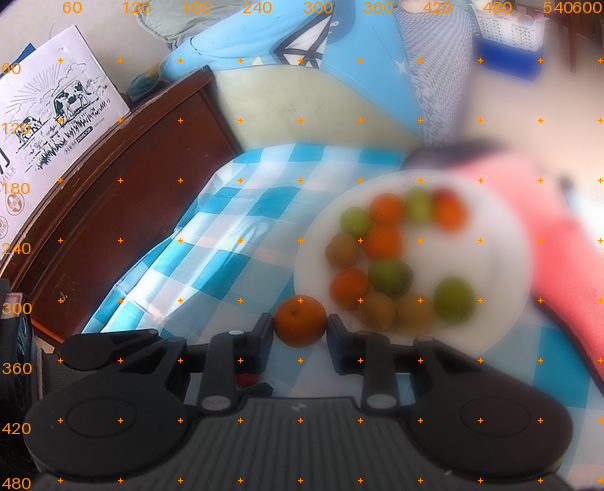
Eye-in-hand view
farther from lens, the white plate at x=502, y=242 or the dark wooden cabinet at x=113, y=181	The dark wooden cabinet.
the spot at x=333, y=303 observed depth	21.7 centimeters.
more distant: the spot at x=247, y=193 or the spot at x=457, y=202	The spot at x=247, y=193.
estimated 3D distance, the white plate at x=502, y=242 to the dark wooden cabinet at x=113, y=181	44.2 centimeters.
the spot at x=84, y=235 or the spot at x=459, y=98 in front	The spot at x=84, y=235.
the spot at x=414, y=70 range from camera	33.4 centimeters.
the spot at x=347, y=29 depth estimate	23.1 centimeters.
